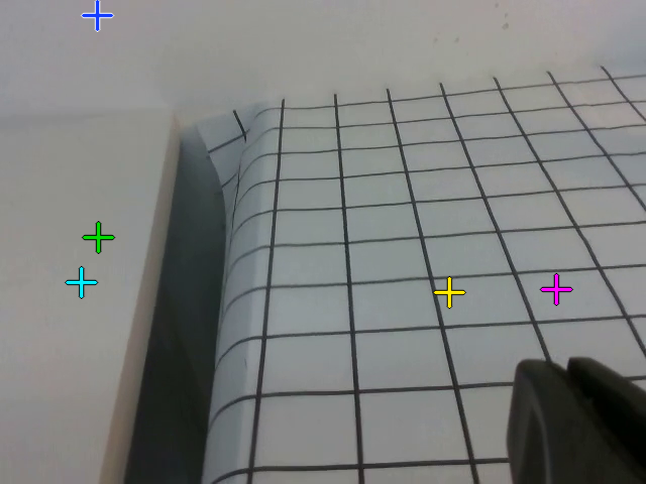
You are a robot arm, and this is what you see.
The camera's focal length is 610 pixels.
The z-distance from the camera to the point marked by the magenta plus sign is 36.4 centimetres.
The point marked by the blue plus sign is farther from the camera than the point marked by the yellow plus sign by 18.3 centimetres.
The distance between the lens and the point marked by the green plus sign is 45.3 centimetres.
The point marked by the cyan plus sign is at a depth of 41.2 centimetres.
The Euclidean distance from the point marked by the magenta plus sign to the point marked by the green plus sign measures 31.8 centimetres.
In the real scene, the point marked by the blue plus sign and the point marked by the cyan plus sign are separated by 27.5 centimetres, point to point.
